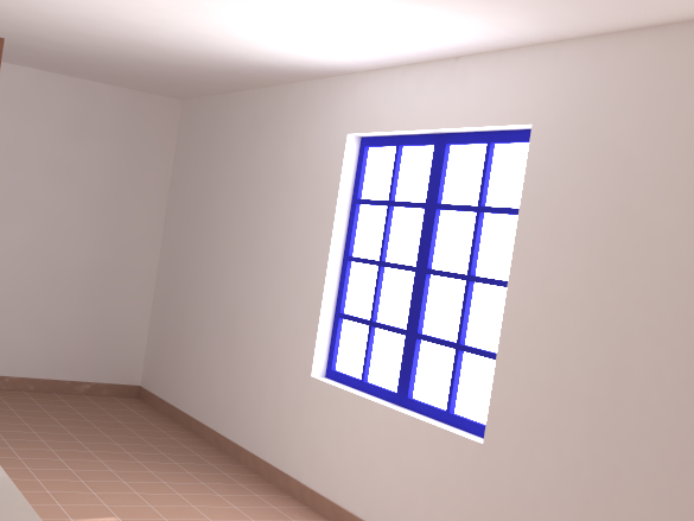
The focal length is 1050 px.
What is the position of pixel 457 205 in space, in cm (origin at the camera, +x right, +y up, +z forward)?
(55, 27, 524)

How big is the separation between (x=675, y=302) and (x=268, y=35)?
8.58 ft

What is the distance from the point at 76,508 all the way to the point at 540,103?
2980 millimetres

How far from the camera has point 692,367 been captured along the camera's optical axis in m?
3.67

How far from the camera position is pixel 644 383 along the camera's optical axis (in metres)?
3.86

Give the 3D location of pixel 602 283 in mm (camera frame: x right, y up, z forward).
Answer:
(1003, -89, 4121)

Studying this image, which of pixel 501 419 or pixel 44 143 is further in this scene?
pixel 44 143

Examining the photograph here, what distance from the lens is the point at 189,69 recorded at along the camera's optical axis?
6.99 meters

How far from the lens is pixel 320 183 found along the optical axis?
20.9 ft

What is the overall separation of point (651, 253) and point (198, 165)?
494cm

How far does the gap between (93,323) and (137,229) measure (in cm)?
84

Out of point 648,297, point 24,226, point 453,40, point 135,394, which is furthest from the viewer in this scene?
point 135,394

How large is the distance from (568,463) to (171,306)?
4.81 metres

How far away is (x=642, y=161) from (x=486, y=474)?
153cm

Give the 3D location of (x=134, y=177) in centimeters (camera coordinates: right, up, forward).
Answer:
(-173, 68, 863)

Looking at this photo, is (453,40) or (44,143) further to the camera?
(44,143)

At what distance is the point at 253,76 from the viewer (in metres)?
6.87

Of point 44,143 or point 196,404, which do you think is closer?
point 196,404

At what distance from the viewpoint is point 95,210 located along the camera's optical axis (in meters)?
8.50

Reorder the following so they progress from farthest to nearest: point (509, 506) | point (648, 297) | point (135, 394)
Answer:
point (135, 394), point (509, 506), point (648, 297)

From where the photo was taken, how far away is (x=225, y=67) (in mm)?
6656

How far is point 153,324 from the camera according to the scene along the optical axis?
28.5ft

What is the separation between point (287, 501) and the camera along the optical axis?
601 cm
